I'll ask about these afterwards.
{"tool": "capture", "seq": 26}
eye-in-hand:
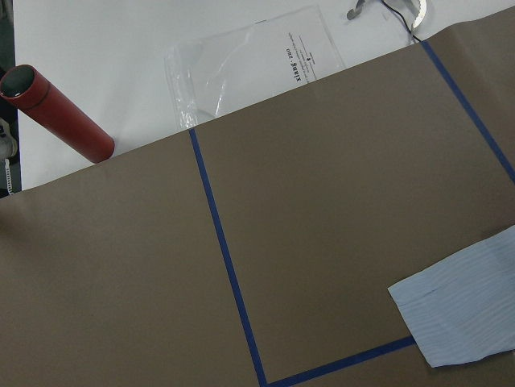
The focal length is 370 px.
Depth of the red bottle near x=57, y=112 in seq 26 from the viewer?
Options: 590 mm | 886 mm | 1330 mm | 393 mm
590 mm

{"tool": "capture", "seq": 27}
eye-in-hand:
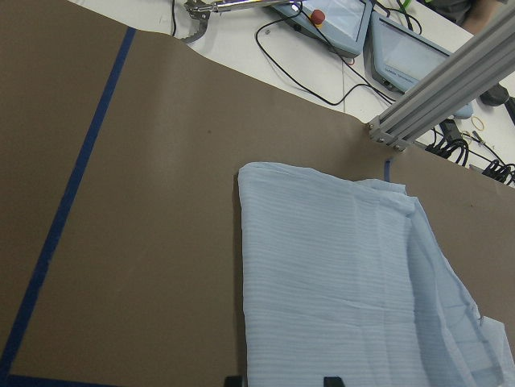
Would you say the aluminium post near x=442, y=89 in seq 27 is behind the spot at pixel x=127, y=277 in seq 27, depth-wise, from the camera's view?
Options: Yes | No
Yes

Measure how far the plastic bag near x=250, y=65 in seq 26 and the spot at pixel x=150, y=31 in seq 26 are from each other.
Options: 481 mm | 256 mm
256 mm

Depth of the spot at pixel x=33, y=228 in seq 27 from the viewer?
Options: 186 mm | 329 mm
329 mm

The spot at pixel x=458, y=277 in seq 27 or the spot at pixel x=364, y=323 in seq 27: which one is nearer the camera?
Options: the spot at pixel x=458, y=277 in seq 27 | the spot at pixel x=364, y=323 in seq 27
the spot at pixel x=364, y=323 in seq 27

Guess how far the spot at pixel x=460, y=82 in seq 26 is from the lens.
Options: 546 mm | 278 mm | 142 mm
546 mm

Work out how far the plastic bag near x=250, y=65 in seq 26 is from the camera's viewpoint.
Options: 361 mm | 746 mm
746 mm

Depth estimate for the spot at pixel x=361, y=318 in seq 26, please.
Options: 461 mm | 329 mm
461 mm

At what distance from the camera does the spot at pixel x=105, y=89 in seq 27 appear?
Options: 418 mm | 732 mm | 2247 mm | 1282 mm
418 mm

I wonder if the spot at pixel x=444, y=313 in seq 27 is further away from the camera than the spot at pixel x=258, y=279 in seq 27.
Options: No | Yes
Yes

